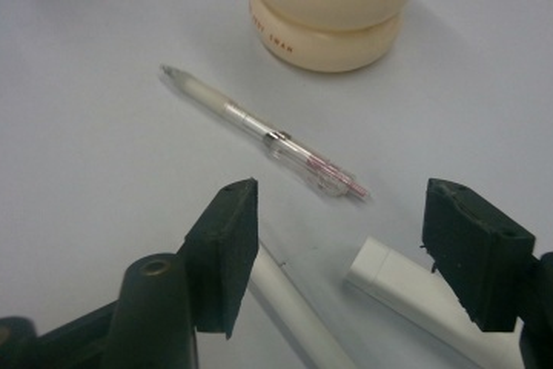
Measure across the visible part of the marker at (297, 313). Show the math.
Actual span ≈ 1.3 cm
Opposite edges: (284, 323), (308, 305)
Apparent span = √((308 - 284)² + (323 - 305)²) = 30 px
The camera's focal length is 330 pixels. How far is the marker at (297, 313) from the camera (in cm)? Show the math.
Depth = focal length · actual span / apparent span = 330 · 1.3 / 30 = 14.3 cm
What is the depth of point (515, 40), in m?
0.254
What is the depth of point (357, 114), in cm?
20.9
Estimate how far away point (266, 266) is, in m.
0.152
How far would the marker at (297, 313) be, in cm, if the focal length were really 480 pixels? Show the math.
Depth = focal length · actual span / apparent span = 480 · 1.3 / 30 = 20.8 cm
